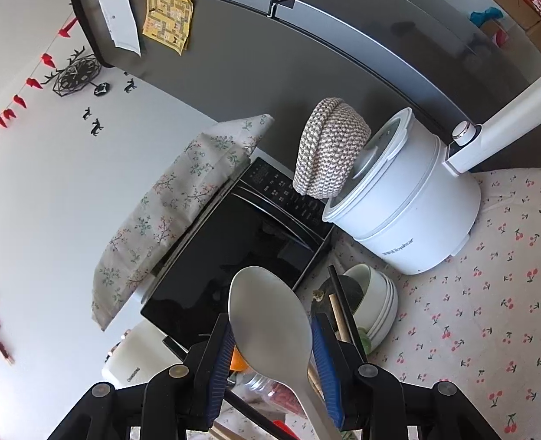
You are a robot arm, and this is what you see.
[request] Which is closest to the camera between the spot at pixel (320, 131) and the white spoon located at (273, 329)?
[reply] white spoon located at (273, 329)
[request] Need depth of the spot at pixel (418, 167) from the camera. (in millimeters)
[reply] 297
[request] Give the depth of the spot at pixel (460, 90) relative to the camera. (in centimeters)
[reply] 38.8
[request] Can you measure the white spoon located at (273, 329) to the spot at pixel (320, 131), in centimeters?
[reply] 31.1
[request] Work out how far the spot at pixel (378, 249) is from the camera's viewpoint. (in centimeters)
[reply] 38.0
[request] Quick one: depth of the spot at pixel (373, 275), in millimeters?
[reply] 375
